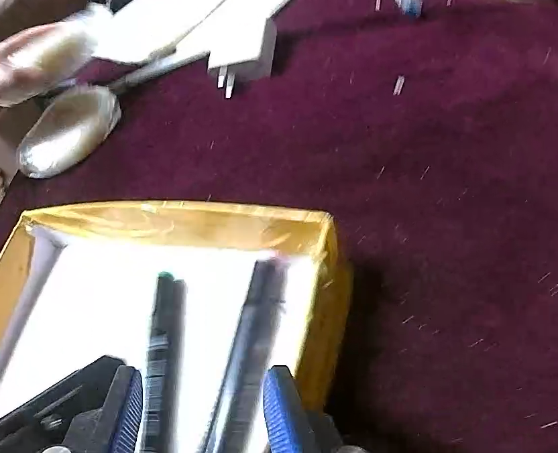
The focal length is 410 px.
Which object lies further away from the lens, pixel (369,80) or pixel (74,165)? Pixel (74,165) is the farther one.
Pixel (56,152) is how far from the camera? It's roughly 31.5 cm from the lens.
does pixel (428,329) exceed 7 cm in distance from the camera Yes
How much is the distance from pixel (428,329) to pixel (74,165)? The distance is about 30.7 cm.
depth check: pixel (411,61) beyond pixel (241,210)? Yes
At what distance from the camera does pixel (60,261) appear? Maybe 25.5 cm.
